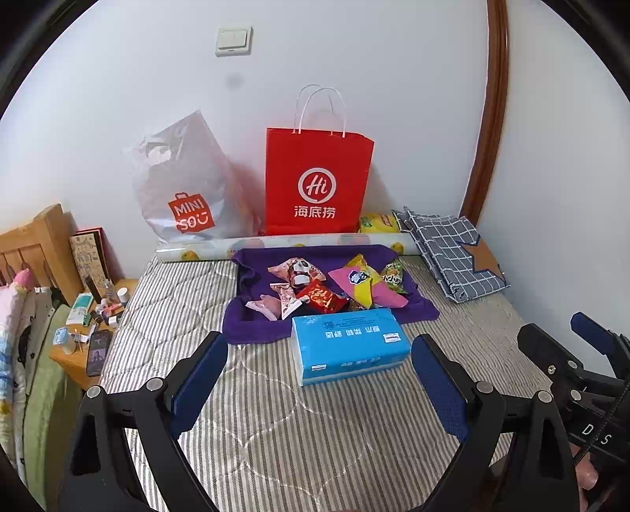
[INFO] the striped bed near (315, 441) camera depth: 9.6 inches
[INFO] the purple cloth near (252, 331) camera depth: 13.5 inches
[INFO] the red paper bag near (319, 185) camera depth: 20.4 inches
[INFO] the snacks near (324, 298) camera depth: 15.5 inches
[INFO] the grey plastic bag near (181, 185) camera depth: 16.0 inches
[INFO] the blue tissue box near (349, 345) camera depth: 12.0 inches
